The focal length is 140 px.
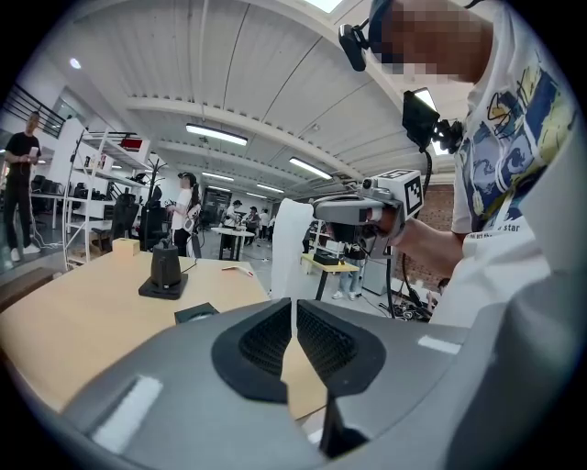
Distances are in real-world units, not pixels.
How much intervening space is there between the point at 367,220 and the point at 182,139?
180.76 inches

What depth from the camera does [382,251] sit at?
0.752ft

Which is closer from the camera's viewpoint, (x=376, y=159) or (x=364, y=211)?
(x=364, y=211)

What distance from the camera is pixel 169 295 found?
0.38m

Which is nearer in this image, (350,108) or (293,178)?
(350,108)

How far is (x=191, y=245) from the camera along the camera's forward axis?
1.65m

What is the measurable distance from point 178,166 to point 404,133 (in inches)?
266.62

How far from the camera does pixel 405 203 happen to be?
0.17 m

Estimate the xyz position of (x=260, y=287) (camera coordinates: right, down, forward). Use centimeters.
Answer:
(-16.8, 29.0, 68.8)

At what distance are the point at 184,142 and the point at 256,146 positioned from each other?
83.29 inches

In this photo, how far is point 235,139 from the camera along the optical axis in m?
2.16

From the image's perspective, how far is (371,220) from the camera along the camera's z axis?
0.20 metres

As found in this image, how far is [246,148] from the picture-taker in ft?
10.24

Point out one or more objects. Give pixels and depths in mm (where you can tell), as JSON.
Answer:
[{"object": "tissue", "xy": [292, 247]}, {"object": "box", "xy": [196, 313], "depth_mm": 301}]

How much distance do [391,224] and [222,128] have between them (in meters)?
3.42

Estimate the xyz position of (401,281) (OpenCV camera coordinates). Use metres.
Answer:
(2.300, 1.038, 2.414)

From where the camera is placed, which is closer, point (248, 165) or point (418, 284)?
point (418, 284)

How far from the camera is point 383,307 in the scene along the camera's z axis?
1.95 metres
